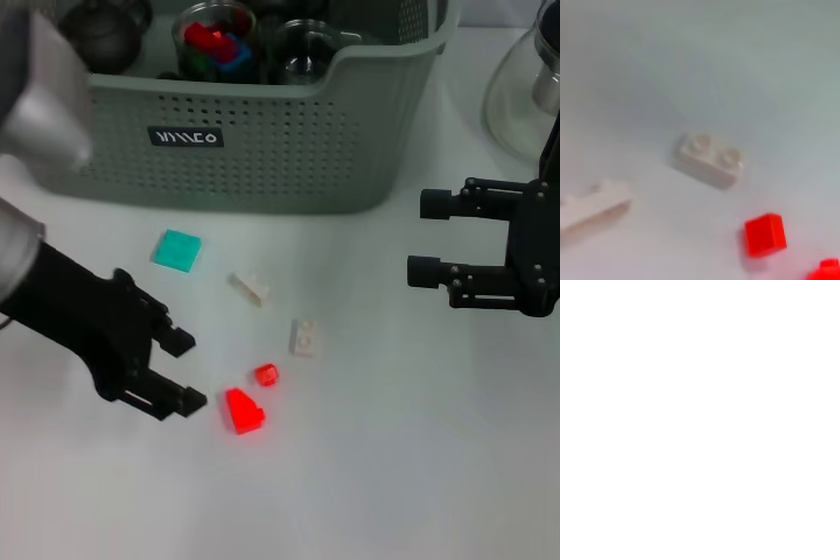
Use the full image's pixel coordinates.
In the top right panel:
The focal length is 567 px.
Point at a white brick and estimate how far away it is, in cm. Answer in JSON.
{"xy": [709, 159], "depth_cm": 27.5}
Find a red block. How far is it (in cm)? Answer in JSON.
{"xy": [765, 234], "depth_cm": 26.0}
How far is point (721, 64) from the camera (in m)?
0.319
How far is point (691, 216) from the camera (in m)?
0.267
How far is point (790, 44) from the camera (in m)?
0.343
